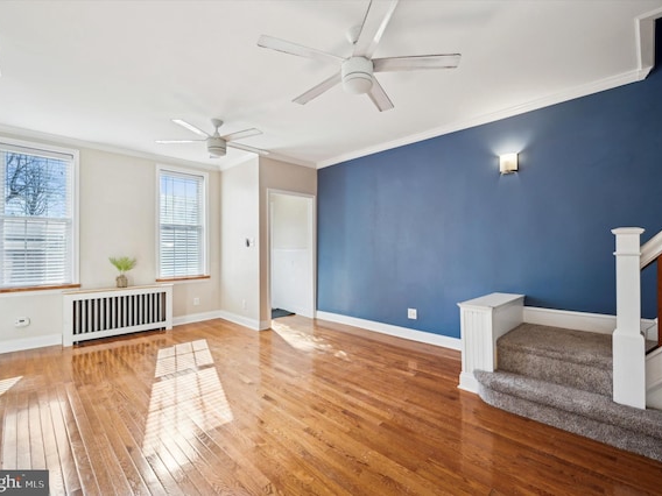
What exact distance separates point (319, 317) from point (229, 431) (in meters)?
3.30

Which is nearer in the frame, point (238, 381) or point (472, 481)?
point (472, 481)

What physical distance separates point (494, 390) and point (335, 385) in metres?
1.34

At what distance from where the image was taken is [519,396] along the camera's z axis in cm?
231

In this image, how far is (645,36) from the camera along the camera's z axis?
6.98 feet

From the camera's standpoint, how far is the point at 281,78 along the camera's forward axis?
8.89 feet

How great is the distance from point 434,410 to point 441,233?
2148mm

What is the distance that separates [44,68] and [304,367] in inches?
137

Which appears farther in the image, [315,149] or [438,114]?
[315,149]

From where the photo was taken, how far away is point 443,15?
1964 millimetres

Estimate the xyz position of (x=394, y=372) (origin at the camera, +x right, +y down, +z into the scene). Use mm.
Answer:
(647, 1256, 3121)

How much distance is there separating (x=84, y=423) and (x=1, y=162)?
139 inches

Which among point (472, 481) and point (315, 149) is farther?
point (315, 149)

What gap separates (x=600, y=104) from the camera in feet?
9.01

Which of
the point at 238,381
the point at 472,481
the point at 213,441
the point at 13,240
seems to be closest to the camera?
the point at 472,481

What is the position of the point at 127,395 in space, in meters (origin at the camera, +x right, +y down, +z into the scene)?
(-1.73, 1.26, 2.71)

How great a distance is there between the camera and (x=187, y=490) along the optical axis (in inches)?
64.6

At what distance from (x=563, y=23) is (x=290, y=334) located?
4.27m

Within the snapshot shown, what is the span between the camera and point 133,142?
4397 millimetres

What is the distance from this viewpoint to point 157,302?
4.83 m

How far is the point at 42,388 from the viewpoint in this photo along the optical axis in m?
2.87

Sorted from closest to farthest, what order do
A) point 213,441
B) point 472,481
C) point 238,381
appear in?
point 472,481 < point 213,441 < point 238,381

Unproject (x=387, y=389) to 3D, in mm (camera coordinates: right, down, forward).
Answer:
(508, 1262, 2751)
